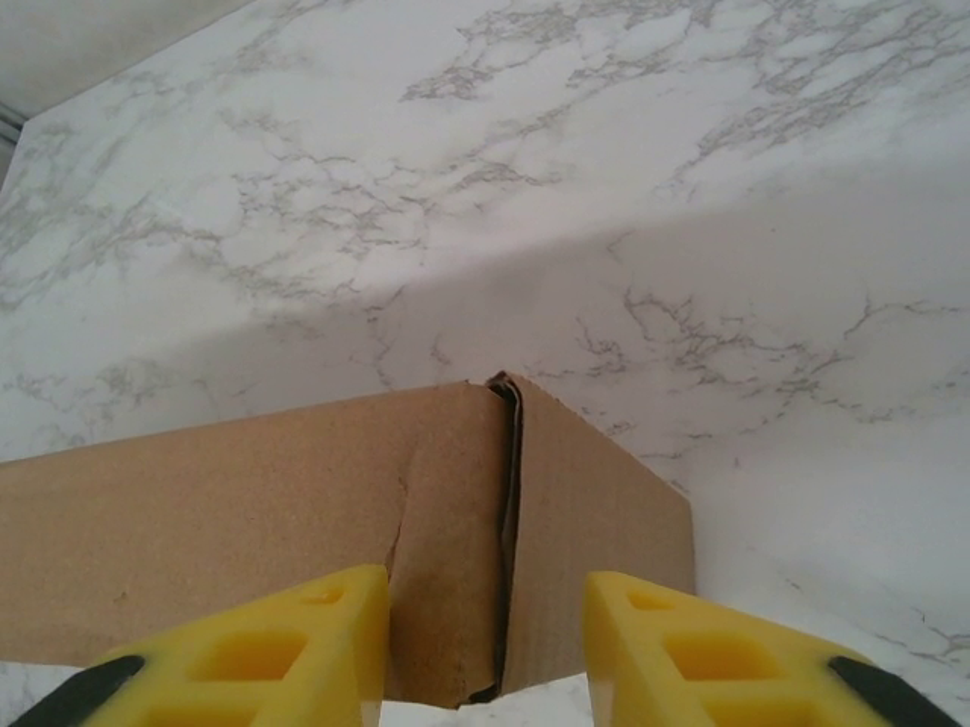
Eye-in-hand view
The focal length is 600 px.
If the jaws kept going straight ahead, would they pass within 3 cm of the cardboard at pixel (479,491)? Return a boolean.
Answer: true
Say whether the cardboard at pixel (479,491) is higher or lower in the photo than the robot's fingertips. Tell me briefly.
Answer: In the photo, the cardboard at pixel (479,491) appears higher than the robot's fingertips.
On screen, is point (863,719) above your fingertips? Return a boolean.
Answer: False.
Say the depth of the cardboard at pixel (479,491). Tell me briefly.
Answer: 9.3 cm from the camera.
